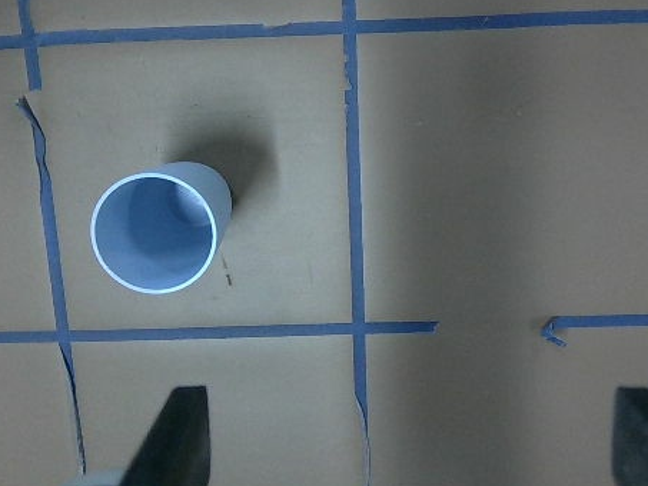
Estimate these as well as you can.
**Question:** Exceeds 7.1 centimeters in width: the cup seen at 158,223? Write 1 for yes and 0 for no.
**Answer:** 1

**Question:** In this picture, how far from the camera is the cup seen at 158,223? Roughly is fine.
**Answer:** I'd say 50 centimeters.

